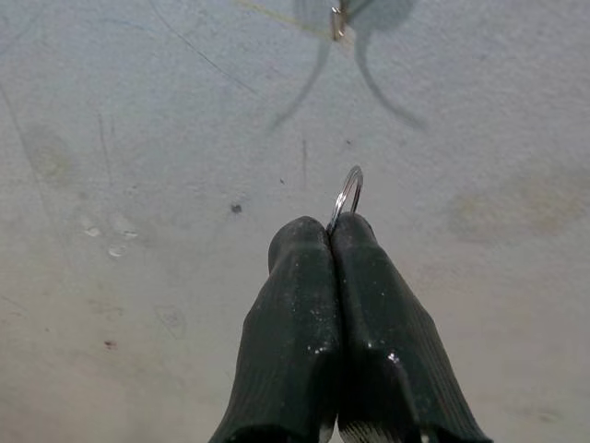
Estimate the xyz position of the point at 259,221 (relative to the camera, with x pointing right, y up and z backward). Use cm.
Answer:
(-2.5, -0.4, -26.1)

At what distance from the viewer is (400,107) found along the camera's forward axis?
0.20 meters

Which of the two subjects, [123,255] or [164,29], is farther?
[123,255]

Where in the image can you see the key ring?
(345, 193)

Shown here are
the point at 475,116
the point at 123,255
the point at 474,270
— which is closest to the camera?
the point at 475,116

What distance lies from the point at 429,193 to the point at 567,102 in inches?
3.00

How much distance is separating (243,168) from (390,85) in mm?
105

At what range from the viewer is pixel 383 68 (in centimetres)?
19.3

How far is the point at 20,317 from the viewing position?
0.43m

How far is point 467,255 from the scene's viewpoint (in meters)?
0.23

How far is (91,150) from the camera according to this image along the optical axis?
0.930ft

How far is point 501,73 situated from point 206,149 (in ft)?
0.57

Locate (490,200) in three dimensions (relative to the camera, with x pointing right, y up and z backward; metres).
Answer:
(0.109, 0.008, -0.207)

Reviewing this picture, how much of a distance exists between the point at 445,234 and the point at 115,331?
0.33 m

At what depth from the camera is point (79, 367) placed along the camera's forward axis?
1.431 feet

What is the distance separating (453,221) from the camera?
219 millimetres

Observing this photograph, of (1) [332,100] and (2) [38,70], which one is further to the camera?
(2) [38,70]

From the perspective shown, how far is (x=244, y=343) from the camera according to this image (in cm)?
6.2
